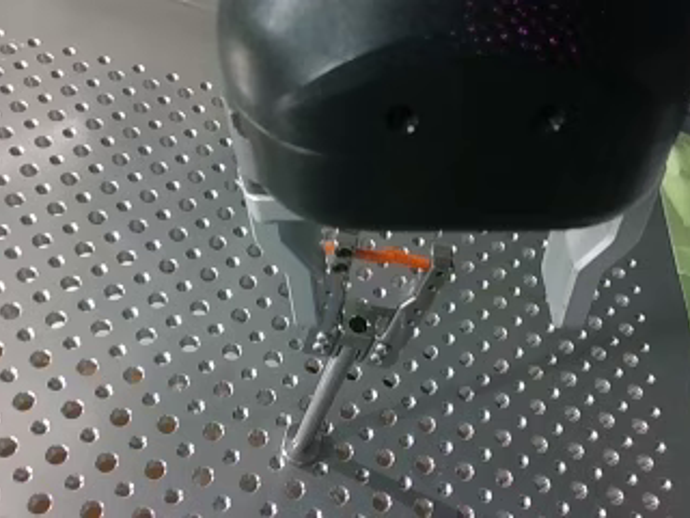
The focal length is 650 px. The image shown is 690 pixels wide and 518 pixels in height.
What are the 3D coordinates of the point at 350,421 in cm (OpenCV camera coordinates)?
(0.3, 7.8, 31.3)

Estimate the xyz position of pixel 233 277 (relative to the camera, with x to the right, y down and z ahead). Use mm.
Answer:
(-57, 10, 343)

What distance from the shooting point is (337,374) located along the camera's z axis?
0.745 ft

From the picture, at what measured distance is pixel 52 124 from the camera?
1.219 feet

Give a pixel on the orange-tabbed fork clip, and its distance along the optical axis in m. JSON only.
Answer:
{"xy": [359, 324], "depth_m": 0.208}

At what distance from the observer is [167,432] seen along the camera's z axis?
0.973 feet

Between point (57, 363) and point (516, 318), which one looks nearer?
point (57, 363)

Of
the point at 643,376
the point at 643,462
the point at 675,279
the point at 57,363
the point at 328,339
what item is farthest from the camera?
the point at 675,279

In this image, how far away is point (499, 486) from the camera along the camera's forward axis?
310 millimetres

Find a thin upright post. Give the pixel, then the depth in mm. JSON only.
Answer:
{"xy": [322, 400], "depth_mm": 249}

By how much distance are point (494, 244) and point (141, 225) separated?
7.90 inches

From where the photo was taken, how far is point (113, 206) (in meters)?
0.35

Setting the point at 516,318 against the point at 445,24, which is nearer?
the point at 445,24

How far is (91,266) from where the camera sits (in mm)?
330

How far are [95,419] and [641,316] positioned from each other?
11.93 inches

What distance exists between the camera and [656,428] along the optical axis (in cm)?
34.5

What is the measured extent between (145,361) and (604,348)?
247 mm

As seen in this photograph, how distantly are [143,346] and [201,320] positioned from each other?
29 mm

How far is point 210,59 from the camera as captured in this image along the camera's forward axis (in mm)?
424
